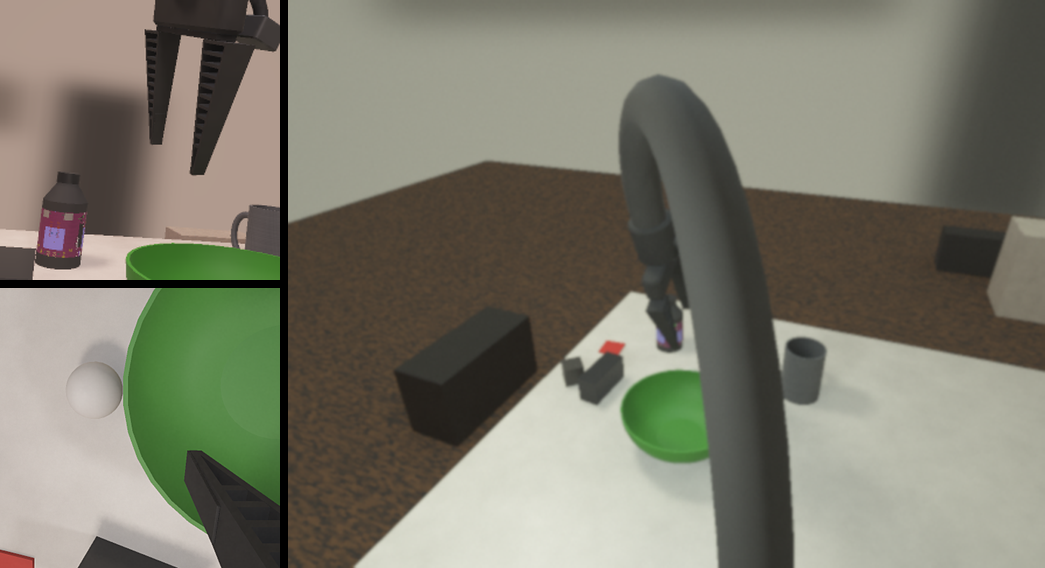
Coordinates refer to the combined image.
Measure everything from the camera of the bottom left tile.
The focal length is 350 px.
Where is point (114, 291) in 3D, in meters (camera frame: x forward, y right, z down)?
(0.263, -0.020, -0.103)

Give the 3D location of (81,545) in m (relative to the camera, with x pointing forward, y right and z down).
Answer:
(0.315, -0.054, 0.107)

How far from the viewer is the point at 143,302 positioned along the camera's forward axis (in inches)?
10.28

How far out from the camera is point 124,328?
0.268 metres

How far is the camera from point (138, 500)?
0.296 meters

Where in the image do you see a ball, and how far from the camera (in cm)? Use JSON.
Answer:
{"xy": [94, 390], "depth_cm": 23.9}

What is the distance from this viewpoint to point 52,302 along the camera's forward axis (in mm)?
273

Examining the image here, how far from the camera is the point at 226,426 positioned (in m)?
0.264

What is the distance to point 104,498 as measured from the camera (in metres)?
0.301

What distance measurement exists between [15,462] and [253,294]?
0.234 metres

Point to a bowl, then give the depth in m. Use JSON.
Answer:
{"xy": [237, 379], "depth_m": 0.257}

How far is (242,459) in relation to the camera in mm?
263

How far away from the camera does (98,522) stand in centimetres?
30.7
